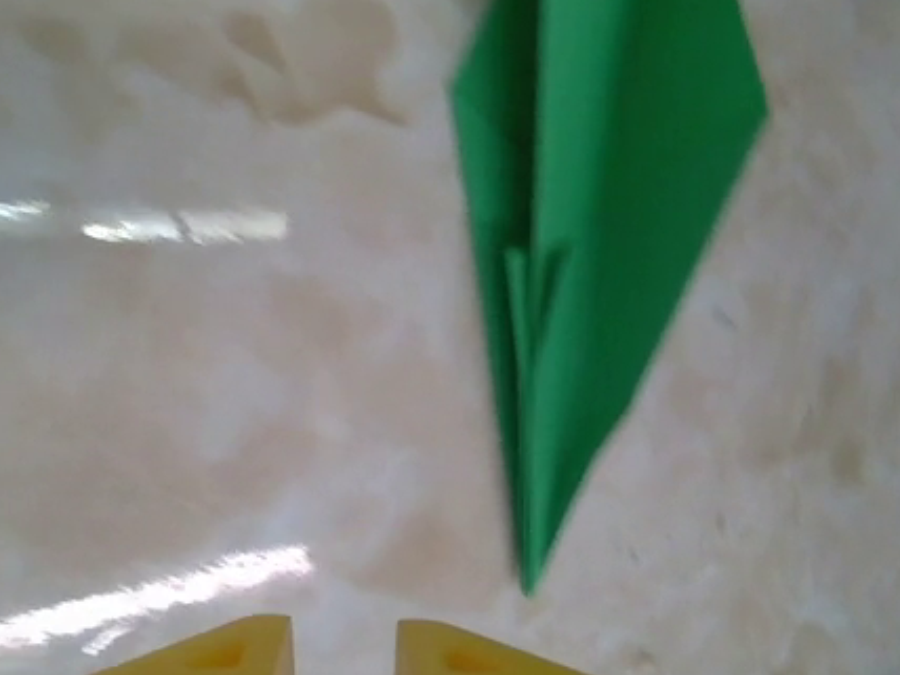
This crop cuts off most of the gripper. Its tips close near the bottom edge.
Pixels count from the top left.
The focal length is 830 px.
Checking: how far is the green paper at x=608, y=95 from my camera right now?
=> approximately 7.4 inches
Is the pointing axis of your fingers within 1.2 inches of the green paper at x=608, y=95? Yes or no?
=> no
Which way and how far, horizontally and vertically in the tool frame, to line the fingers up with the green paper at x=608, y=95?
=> 2.4 inches right, then 1.7 inches up
